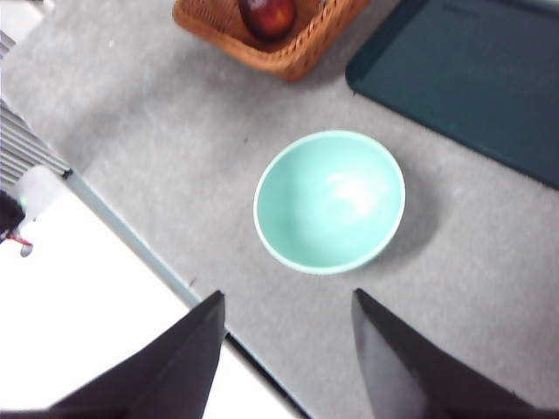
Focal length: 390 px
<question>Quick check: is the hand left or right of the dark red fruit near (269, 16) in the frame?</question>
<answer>Right</answer>
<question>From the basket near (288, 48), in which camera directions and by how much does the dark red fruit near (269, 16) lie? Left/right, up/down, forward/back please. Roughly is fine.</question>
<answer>Left by 2 cm, up by 5 cm, forward by 5 cm</answer>
